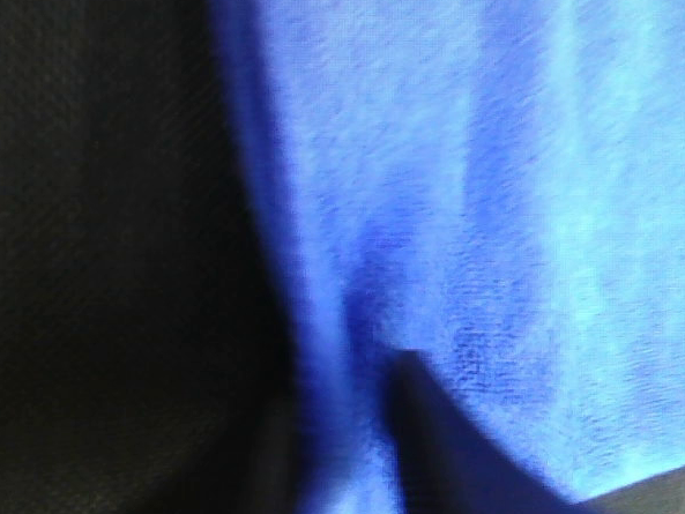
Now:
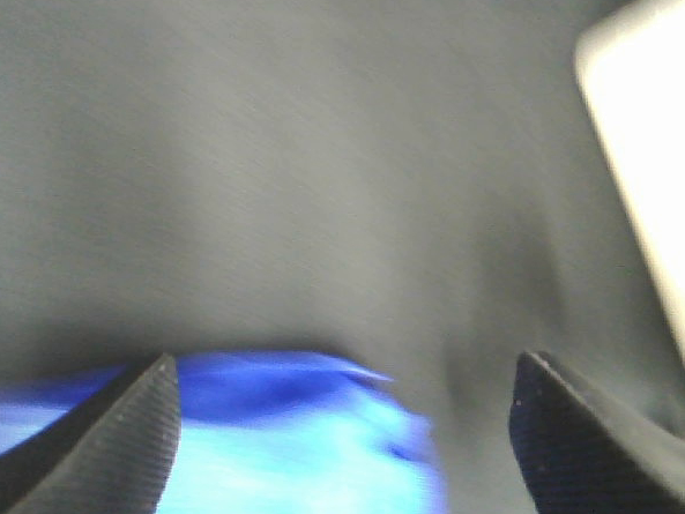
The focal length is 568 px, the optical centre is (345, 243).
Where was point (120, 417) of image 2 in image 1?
on the gripper
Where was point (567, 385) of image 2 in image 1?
on the gripper
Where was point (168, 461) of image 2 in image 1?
on the gripper
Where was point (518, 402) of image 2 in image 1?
on the gripper
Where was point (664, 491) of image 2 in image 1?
on the gripper
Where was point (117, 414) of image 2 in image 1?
on the gripper
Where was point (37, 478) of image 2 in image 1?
on the gripper
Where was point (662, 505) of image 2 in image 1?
on the gripper
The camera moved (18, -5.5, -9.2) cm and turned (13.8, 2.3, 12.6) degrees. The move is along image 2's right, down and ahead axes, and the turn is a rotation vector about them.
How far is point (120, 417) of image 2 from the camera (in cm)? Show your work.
In image 1: it moves with the camera, so can't triangulate
Depth by eye: about 9.1 cm
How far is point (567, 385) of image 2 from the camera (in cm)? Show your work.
In image 1: it moves with the camera, so can't triangulate
Depth by eye: about 10.1 cm
